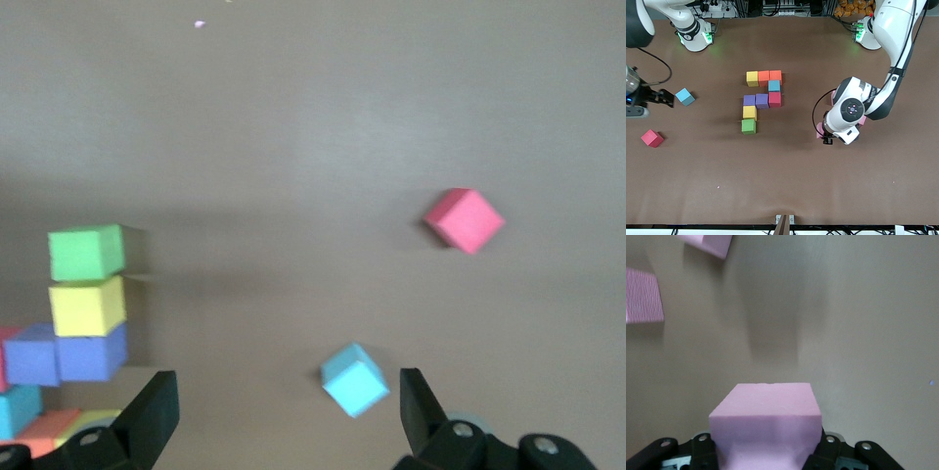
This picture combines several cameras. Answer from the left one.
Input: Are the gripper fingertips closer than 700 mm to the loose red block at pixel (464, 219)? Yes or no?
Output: yes
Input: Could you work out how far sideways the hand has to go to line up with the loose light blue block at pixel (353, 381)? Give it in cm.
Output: Around 6.4 cm right.
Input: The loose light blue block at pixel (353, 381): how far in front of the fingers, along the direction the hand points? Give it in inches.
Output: About 12.3 in.
